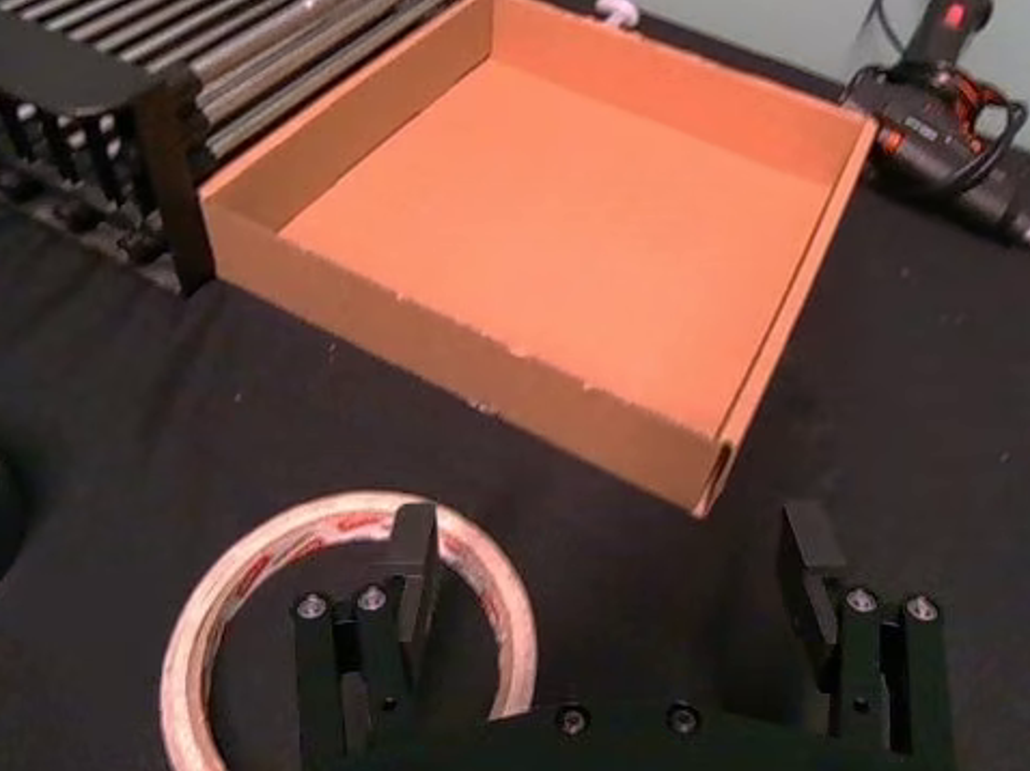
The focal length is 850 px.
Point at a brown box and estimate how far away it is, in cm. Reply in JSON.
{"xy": [567, 218], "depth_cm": 35.8}
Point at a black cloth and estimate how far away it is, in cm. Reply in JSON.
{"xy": [1028, 440], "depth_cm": 30.1}
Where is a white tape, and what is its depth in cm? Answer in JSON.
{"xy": [352, 515], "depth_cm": 24.6}
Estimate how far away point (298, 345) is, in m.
0.29
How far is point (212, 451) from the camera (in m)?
0.26
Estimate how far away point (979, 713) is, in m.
0.23
